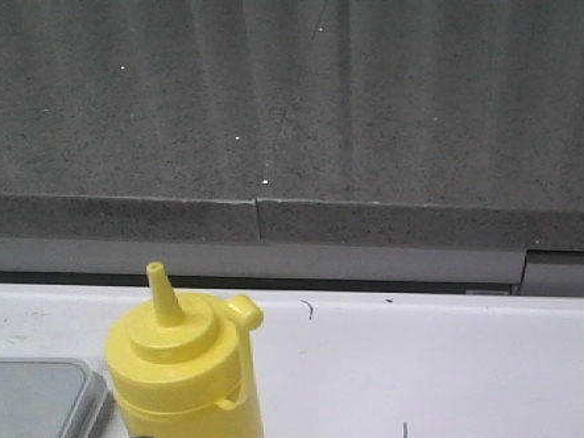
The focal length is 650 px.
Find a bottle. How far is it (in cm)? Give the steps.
Position in the image: (178, 350)
Endpoints: (127, 424), (260, 416)
Span in pixels = √((260 - 127)² + (424 - 416)²) = 133 px
Physical span ≈ 5.9 cm
Depth = focal length · physical span / span in pixels = 650 · 5.9 / 133 = 28.8 cm
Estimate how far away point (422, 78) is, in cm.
71.3
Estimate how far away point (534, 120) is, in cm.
63.4
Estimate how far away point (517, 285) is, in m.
0.578
